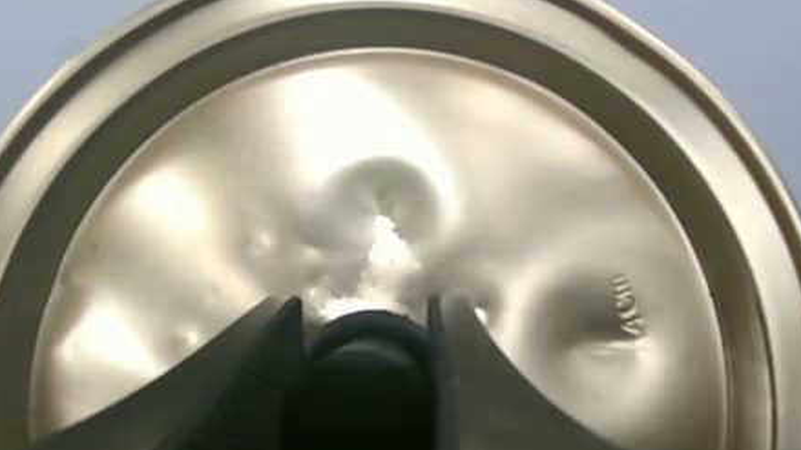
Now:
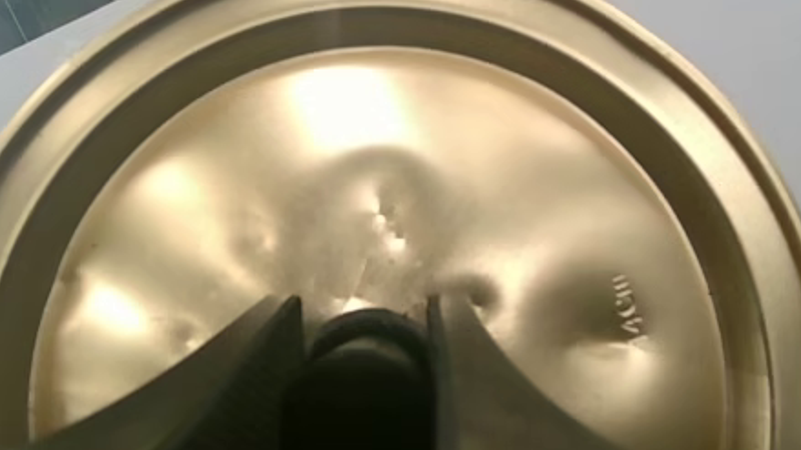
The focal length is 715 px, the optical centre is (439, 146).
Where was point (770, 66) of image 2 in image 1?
out of view
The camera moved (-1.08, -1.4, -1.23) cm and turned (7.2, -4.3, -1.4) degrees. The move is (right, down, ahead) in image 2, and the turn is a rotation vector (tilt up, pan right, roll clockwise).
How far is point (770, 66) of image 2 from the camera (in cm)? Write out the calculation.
Same point in image 1: out of view, so can't triangulate
Estimated depth ~ 28.8 cm
